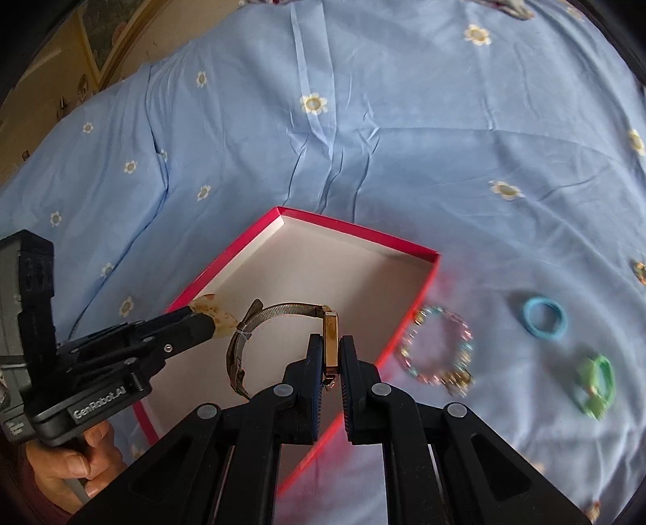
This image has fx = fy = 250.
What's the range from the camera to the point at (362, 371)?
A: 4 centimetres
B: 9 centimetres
B
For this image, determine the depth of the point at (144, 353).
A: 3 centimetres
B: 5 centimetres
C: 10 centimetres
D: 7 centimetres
C
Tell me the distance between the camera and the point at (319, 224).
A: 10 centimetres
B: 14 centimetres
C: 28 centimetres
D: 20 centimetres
C
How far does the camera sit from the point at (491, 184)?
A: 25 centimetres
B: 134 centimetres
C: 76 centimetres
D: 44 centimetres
A
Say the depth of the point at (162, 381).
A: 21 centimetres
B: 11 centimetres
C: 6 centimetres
A
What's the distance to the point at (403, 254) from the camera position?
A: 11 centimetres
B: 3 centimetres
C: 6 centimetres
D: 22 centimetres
D
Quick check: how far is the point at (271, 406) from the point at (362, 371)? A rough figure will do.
4 centimetres
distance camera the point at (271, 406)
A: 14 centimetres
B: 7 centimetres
B
